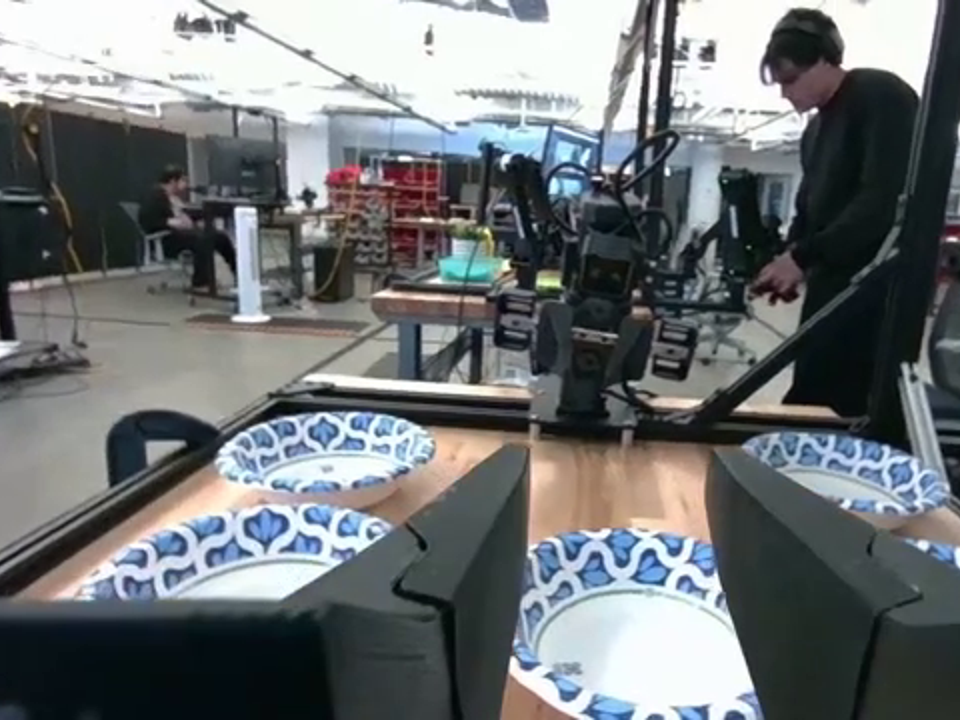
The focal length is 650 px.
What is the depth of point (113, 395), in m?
3.311
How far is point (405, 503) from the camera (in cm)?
57.5
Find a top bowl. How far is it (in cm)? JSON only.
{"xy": [307, 453], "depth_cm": 63.4}
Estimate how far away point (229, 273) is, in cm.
534.8
